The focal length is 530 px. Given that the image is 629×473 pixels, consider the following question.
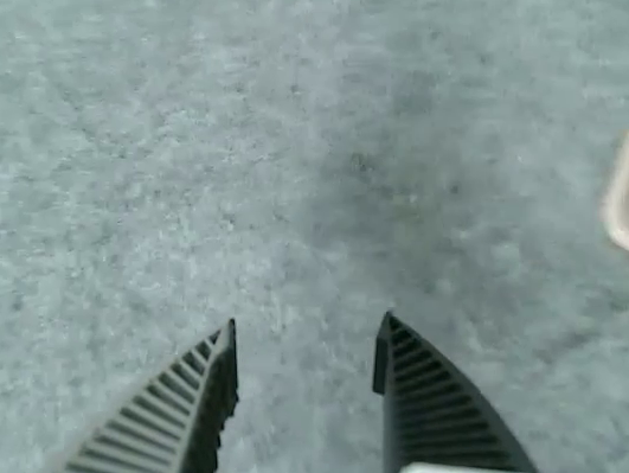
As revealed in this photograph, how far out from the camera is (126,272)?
0.254m

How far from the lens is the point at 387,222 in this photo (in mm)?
260

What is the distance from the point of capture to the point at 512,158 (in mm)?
267

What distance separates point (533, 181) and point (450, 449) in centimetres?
20.8

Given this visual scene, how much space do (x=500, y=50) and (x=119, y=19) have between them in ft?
0.631

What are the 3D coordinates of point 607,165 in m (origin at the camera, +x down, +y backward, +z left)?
(-0.034, -0.267, -0.141)

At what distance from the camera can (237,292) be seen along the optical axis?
25.4cm

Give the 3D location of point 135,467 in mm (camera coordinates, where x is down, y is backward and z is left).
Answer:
(35, -80, 27)

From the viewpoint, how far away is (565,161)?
267 mm

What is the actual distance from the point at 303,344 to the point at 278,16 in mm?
163

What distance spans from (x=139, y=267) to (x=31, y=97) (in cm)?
10.2

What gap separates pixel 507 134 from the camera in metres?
0.269

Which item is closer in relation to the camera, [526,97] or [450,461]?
[450,461]

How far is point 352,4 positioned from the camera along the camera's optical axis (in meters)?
0.275

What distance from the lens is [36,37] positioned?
26.7 centimetres

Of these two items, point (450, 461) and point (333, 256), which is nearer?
point (450, 461)

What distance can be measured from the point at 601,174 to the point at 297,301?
6.23 inches

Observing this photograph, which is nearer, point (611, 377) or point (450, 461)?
point (450, 461)

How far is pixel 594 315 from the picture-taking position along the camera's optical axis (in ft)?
0.841

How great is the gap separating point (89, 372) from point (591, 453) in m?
0.234

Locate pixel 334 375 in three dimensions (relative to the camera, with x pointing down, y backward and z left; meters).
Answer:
(0.065, -0.251, -0.009)
